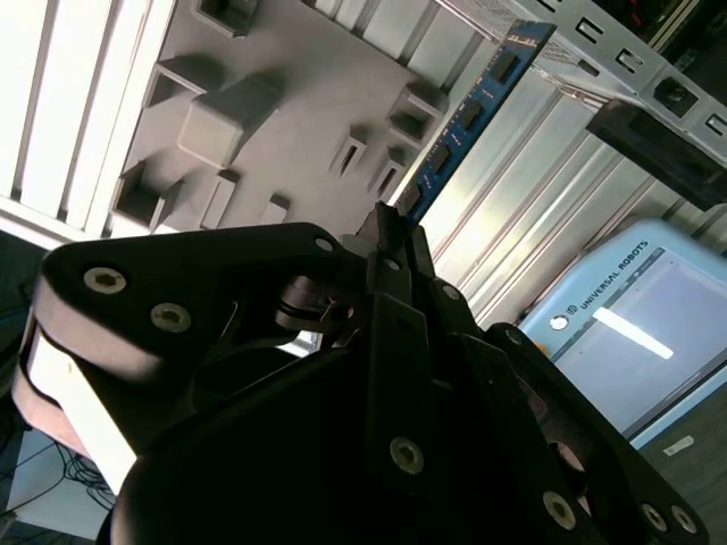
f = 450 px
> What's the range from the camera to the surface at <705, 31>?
12.4 inches
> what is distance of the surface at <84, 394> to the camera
2.8 inches
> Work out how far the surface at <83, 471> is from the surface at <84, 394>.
80.1 inches
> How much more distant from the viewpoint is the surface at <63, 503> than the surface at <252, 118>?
58.5 inches
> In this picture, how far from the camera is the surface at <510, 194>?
15.5 inches
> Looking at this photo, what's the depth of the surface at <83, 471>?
66.0 inches
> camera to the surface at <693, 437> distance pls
72.6 inches
